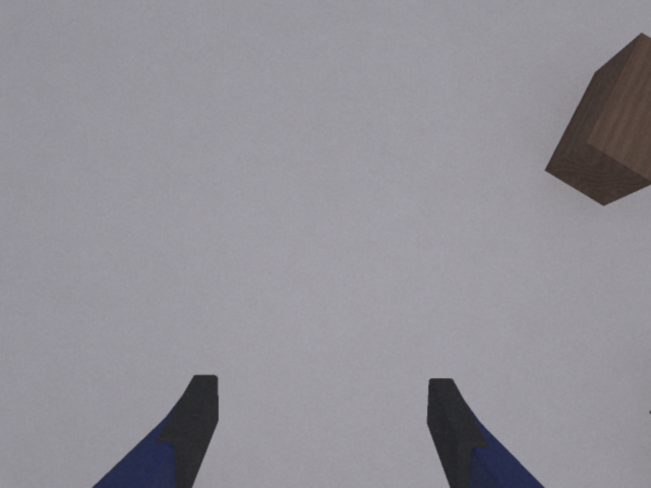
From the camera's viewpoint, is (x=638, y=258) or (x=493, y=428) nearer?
(x=493, y=428)

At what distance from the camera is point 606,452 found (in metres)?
0.218

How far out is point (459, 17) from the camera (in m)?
0.249

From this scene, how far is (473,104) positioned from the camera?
0.241 meters

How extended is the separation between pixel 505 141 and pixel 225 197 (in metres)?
0.118

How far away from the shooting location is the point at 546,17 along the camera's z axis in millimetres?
255

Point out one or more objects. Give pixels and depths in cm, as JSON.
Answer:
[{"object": "block", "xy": [610, 129], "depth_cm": 21.1}]

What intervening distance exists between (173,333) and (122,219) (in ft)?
0.155

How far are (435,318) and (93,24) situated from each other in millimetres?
178

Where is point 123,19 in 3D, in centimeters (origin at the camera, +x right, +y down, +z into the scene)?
(-8.1, -9.0, 23.0)

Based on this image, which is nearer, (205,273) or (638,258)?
(205,273)

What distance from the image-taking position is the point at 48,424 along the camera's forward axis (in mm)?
196

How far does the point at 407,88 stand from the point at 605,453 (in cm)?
16.3

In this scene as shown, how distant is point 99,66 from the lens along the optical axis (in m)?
0.225

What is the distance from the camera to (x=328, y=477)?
204 mm

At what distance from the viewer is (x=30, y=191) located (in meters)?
0.212

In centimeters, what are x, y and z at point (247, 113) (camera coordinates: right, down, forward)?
(-3.1, -5.2, 22.8)

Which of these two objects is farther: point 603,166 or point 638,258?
point 638,258
